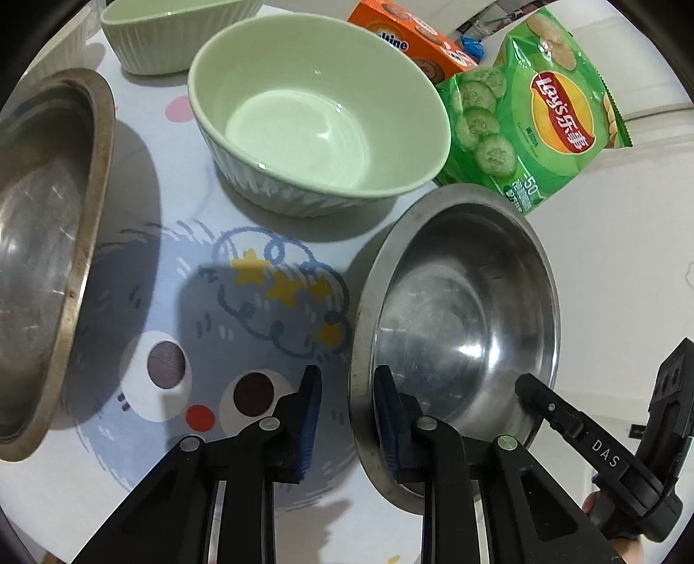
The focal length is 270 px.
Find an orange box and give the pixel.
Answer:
(412, 39)

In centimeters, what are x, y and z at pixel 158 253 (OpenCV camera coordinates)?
(-7.9, -2.1, 8.8)

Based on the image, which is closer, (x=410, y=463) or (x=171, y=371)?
(x=410, y=463)

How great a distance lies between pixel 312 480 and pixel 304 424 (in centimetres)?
6.2

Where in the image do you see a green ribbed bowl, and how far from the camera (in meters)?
(316, 126), 0.120 meters

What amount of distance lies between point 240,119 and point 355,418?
0.146 m

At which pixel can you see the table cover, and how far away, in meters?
(216, 303), 0.099 meters

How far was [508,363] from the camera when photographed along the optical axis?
16.2cm

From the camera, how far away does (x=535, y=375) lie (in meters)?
0.155

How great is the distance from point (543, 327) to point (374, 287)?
0.143 meters

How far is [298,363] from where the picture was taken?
11.4 cm

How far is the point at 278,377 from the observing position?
110mm

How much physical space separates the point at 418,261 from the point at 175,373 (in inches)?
4.97

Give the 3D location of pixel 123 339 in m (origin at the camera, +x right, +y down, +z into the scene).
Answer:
(-0.092, 0.014, 0.080)

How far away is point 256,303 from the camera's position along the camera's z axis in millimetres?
107

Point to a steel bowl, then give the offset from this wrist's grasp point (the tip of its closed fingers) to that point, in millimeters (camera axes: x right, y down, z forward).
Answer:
(456,313), offset (64, -30, 20)

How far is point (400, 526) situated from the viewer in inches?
5.41

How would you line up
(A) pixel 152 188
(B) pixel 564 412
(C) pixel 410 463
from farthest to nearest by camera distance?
(B) pixel 564 412 > (A) pixel 152 188 > (C) pixel 410 463

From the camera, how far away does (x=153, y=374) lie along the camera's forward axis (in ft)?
0.281

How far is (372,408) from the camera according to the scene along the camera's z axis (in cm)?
9.0
